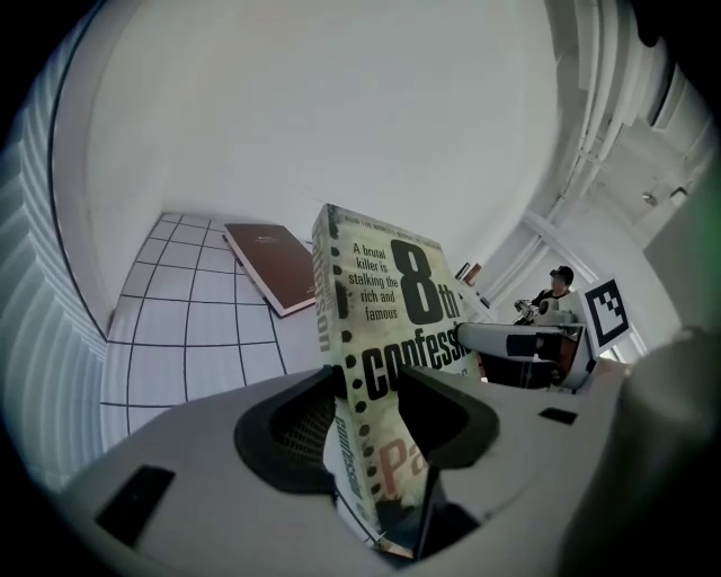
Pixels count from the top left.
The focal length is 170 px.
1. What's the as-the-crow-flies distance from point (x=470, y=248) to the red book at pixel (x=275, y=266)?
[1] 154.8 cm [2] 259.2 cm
[1] 154.8 cm
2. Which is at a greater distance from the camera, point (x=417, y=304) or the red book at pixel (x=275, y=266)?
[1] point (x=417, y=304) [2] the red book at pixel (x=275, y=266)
[2] the red book at pixel (x=275, y=266)
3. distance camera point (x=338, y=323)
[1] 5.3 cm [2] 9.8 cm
[2] 9.8 cm
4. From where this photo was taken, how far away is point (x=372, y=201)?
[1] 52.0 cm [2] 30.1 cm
[1] 52.0 cm
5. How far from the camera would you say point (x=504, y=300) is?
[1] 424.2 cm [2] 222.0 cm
[2] 222.0 cm
